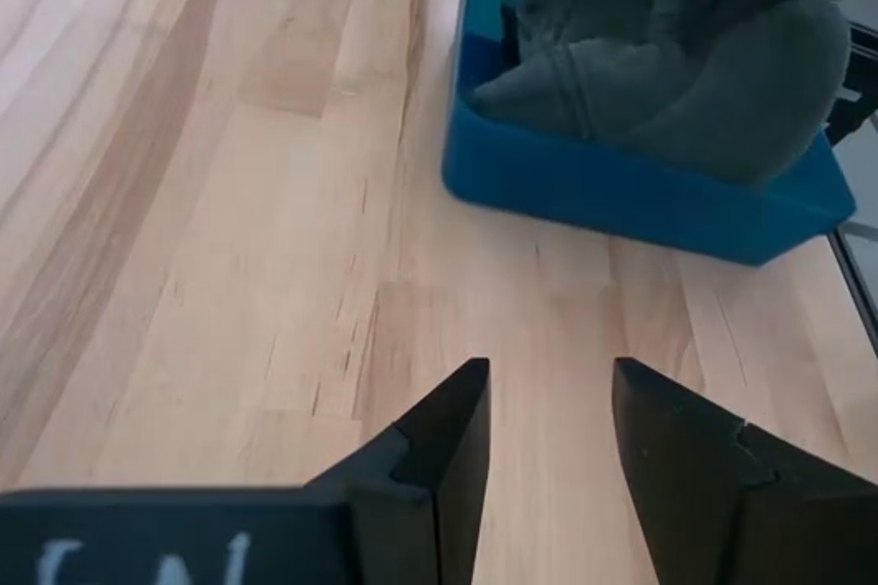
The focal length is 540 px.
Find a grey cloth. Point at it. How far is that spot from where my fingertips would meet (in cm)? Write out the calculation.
Where the fingertips would meet: pixel (555, 386), depth ≈ 11.0 cm
Grey cloth: pixel (683, 75), depth ≈ 27.9 cm
Ahead = object depth - fingertip depth = 27.9 - 11.0 = 16.9 cm
Right of the fingertips ≈ 8.3 cm
Down from the fingertips ≈ -13.3 cm
Distance = √(ahead² + right² + down²) = √(16.9² + 8.3² + (-13.3)²) = 23.1 cm
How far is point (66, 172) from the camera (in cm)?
25.4
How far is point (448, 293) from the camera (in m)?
0.29
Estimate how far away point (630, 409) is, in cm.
9.1
